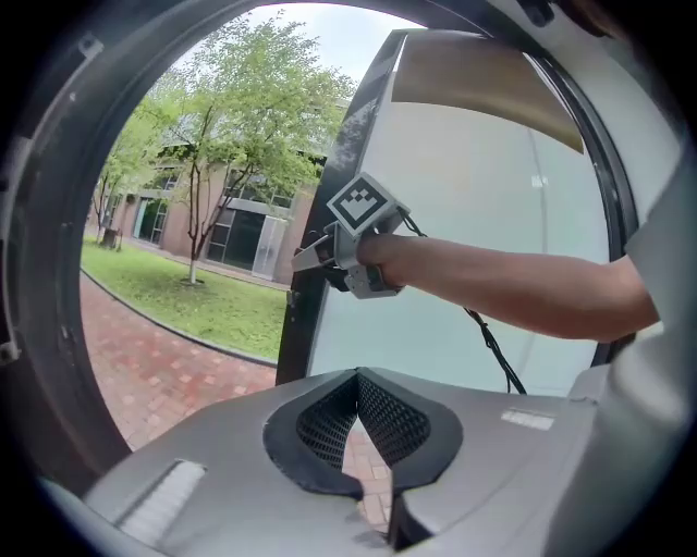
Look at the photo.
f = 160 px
### What's the depth of point 217,304 in this frame in metres? A rough figure will do. Just the number.
2.5

### point 259,291 further from lens than point 234,236
no

### Find the real distance, not the image one, between point 276,224 and point 244,201. (Unit: metres) A rough figure will do. Just the number.
1.8

### what depth is point 244,201 at
(Unit: metres) A rough figure will do. Just the number.
5.9

### What's the depth of point 207,348 in this frame in metres? A rough figure will do. Just the number.
1.4

### Would point 251,287 be more than 3 m from the camera in this shot?
yes

### Roughly how far is point 207,348 from point 234,236 in the actual scene in metres? A rough figure will do. Just the number.
6.3

### How far back from the lens is point 276,224 in metres? A rough figure will do. Just the number.
6.4

